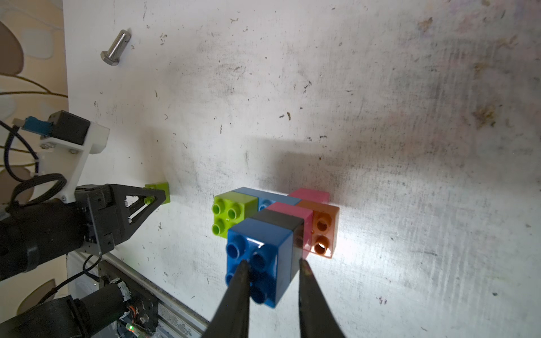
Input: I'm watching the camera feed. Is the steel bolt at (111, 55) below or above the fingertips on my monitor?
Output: Above
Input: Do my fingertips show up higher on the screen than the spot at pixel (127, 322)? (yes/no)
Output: Yes
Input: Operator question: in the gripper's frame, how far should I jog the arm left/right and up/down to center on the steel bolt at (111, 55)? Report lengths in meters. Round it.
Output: Left 0.29 m and up 0.10 m
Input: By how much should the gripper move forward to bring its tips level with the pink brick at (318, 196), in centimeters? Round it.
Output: Roughly 9 cm
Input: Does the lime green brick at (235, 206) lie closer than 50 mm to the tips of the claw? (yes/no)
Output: No
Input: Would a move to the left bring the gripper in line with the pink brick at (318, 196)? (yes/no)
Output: No
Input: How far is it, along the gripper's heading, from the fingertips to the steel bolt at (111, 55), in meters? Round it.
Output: Roughly 0.32 m
